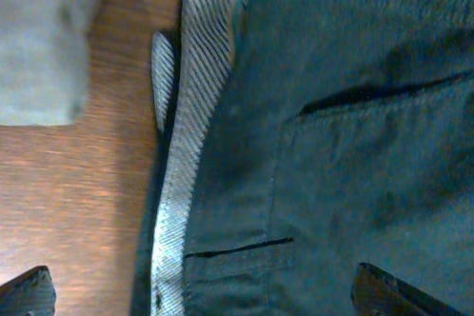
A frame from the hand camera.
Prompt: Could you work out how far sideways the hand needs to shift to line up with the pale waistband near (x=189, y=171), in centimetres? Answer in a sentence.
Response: The lateral shift required before the jaws line up with the pale waistband near (x=189, y=171) is 0.7cm left.

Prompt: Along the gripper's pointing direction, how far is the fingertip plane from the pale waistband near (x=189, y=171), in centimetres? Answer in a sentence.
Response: To be level with the pale waistband near (x=189, y=171), the gripper must still advance 6.3cm.

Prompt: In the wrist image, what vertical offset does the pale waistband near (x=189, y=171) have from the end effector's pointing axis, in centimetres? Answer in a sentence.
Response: In the gripper frame, the pale waistband near (x=189, y=171)'s up/down displacement from the approach line is 0.7cm up.

